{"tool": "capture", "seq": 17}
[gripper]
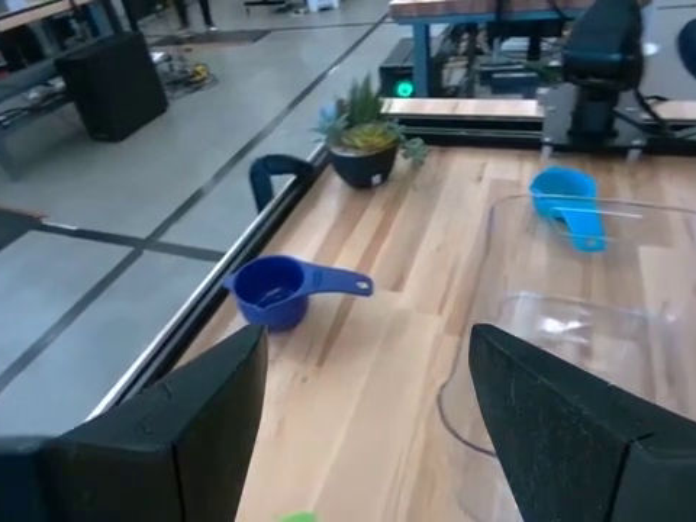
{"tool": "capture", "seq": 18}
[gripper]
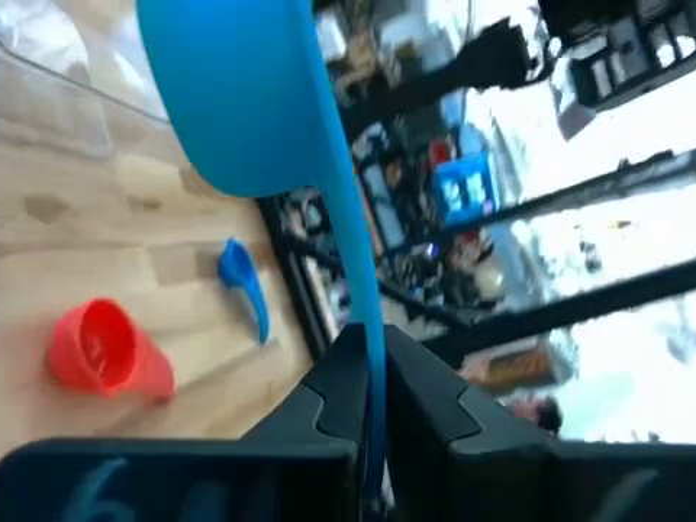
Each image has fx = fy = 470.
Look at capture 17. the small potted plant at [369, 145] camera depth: 0.618 metres
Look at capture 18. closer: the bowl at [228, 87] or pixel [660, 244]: the bowl at [228, 87]
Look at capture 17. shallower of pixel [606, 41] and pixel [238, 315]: pixel [238, 315]
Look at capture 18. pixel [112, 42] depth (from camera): 0.472 metres
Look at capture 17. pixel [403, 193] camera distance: 0.643 metres
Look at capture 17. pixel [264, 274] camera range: 0.494 metres
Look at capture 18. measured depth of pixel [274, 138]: 0.103 metres
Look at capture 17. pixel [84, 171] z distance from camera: 3.026 metres
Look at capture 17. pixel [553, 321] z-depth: 0.438 metres
